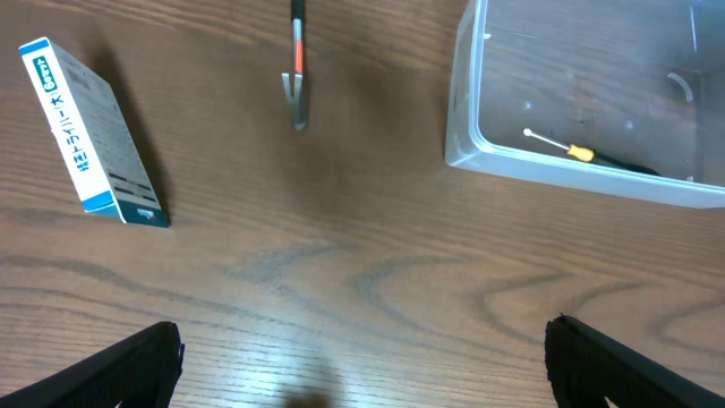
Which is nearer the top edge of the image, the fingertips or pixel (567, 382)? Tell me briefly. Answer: The fingertips are nearer the top of the image than pixel (567, 382).
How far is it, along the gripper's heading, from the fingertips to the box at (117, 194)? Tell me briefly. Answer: Looking down the gripper's axis, the fingertips are behind the box at (117, 194) by 16.4 cm.
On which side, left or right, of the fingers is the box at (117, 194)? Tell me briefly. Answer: To reach the box at (117, 194), the hand has to go left.
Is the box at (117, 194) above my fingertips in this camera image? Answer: Yes.
